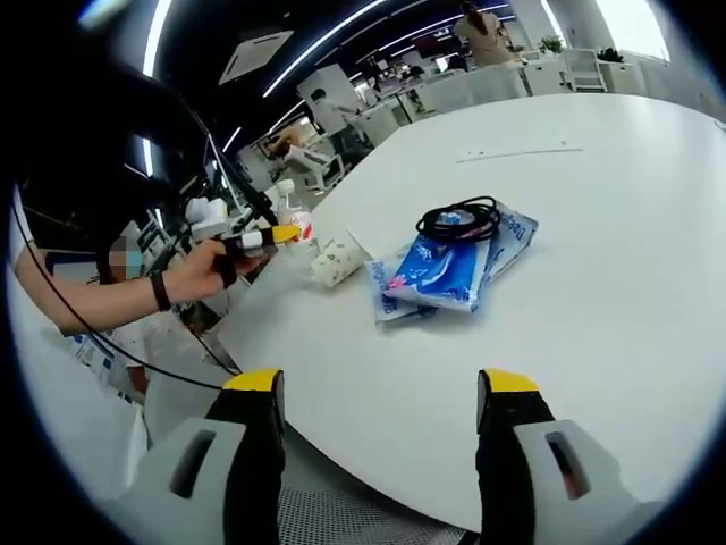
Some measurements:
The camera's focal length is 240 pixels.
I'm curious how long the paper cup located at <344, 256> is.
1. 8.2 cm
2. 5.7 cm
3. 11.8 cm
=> 1.
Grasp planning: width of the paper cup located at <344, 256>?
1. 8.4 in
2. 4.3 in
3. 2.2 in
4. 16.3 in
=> 3.
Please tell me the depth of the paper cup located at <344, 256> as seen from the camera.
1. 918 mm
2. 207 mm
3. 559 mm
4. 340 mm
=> 4.
